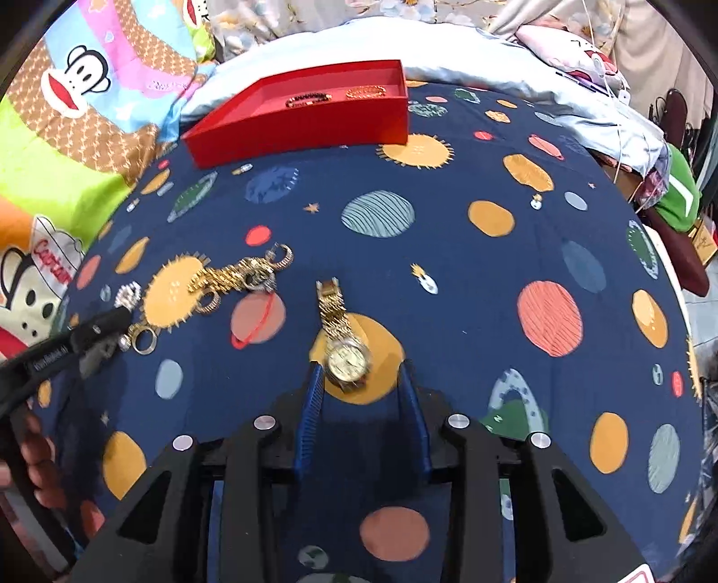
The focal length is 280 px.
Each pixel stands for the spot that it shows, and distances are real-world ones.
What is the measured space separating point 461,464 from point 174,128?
24.74 inches

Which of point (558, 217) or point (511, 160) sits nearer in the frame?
point (558, 217)

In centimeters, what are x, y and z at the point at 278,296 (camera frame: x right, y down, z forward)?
(-4.8, -0.3, 16.0)

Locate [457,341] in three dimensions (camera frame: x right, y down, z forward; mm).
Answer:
(49, 20, 134)

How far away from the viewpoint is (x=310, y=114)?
0.680 feet

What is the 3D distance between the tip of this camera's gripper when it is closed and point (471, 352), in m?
0.056

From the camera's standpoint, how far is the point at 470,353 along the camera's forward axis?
130 mm

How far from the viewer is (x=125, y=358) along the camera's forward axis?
0.147 meters

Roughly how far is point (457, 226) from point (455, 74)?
38.3 centimetres

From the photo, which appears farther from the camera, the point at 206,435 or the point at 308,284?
the point at 308,284

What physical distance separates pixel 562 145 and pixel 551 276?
0.242 m

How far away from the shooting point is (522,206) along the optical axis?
0.179m

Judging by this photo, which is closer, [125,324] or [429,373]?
[429,373]

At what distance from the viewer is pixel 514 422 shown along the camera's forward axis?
109 millimetres

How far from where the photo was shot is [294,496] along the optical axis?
10.3cm

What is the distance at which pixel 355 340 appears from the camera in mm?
134

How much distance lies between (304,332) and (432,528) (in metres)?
0.119

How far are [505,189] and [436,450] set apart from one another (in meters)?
0.206

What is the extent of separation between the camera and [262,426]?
7.1 centimetres

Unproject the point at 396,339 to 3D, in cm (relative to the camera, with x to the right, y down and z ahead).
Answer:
(1.8, 1.9, 13.8)

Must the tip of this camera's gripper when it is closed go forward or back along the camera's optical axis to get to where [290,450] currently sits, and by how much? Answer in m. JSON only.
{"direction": "back", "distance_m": 0.063}

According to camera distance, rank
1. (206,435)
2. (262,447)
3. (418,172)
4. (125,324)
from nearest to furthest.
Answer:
(262,447)
(206,435)
(125,324)
(418,172)

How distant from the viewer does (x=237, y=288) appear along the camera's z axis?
166 mm

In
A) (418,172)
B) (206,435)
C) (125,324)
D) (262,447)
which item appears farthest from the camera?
(418,172)

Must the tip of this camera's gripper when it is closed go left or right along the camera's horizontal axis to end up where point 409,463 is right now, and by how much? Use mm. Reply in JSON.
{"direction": "right", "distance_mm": 21}

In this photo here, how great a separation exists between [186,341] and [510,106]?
0.491m

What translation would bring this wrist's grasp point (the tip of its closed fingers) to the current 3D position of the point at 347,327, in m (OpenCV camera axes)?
(-0.008, -0.023, 0.013)
